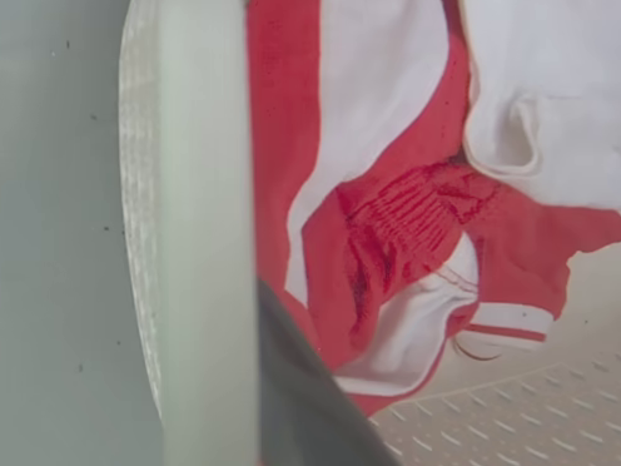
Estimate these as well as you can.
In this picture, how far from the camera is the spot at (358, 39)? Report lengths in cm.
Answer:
About 19.8 centimetres.
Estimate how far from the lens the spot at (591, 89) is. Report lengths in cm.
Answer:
Maybe 24.6 centimetres.
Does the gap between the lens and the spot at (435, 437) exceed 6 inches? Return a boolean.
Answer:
true
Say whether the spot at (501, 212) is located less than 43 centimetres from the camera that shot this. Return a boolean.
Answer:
true
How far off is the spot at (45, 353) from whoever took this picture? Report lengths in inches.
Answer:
I'd estimate 8.2 inches.
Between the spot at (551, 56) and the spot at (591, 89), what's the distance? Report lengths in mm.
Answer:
They're about 21 millimetres apart.
